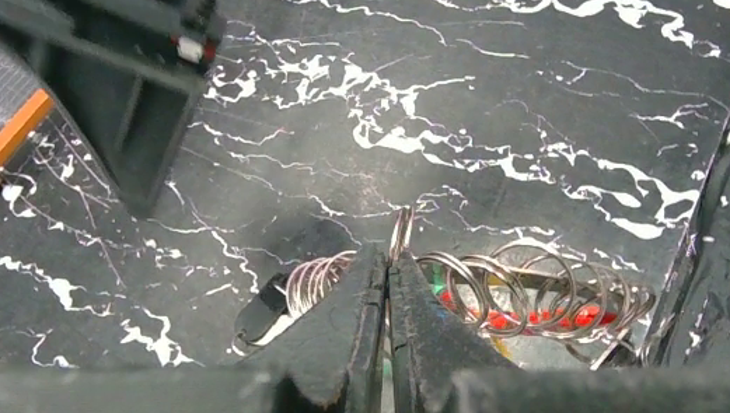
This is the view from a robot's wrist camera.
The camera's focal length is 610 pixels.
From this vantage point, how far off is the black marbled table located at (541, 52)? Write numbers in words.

forty centimetres

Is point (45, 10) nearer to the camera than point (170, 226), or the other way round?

point (45, 10)

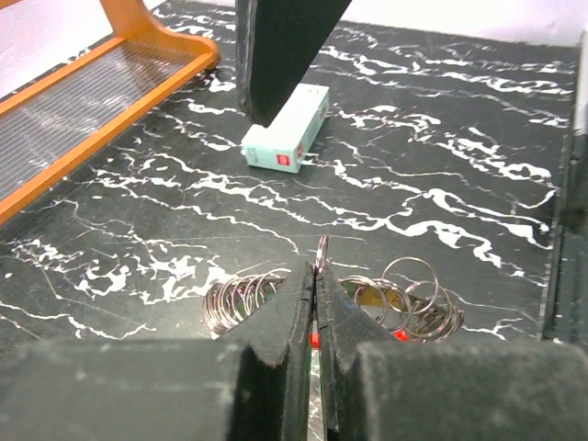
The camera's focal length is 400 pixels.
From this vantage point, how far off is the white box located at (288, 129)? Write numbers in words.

forty centimetres

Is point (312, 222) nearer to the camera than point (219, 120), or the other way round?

point (312, 222)

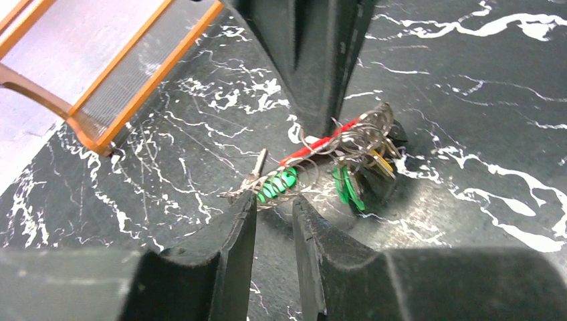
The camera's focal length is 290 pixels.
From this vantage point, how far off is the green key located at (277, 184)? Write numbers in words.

twenty-five centimetres

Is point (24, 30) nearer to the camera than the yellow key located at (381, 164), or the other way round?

the yellow key located at (381, 164)

